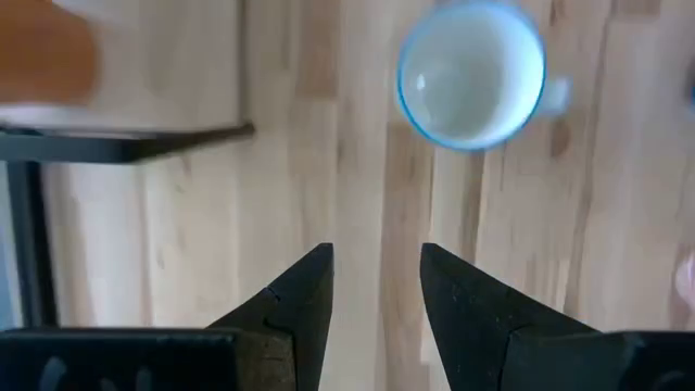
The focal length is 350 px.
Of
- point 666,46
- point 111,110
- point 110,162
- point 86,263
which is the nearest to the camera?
point 110,162

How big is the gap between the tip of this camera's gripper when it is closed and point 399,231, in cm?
21.7

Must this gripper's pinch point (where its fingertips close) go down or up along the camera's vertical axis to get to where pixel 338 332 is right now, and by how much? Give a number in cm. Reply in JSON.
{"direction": "down", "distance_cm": 11.2}

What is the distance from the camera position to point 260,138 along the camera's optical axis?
0.314 m

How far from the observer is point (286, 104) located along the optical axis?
0.309 metres

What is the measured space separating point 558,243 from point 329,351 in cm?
23.9

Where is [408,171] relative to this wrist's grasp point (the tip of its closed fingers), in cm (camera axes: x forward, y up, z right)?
(20.5, 4.3, 4.2)

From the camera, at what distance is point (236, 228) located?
0.328 meters

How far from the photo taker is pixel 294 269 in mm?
85

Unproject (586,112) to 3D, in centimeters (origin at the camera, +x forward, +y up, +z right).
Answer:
(30.2, 7.4, 20.5)

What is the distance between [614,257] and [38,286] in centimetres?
54.2

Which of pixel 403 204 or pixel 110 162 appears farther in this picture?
pixel 403 204

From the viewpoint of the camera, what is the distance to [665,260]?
320 mm

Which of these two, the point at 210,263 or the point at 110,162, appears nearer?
the point at 110,162

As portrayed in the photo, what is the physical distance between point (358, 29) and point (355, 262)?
0.205m

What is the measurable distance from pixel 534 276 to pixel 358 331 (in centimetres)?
17.4

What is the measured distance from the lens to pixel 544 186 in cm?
31.3

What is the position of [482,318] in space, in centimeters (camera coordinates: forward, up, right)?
(6.9, -2.4, 2.6)

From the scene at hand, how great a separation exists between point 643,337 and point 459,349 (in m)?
0.047

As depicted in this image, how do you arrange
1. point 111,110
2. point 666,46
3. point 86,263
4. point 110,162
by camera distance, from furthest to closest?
point 86,263
point 666,46
point 111,110
point 110,162

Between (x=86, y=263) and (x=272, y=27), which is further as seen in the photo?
(x=86, y=263)

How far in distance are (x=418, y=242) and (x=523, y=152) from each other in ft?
0.402

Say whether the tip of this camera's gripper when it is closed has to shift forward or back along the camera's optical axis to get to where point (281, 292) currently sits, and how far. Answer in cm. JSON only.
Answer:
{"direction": "back", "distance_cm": 3.8}

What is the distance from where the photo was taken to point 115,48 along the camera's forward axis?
10.28 inches

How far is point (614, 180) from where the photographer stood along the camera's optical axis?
1.018 ft

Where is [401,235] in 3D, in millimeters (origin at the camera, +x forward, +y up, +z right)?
(324, -34, 47)

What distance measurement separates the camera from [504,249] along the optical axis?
323 millimetres
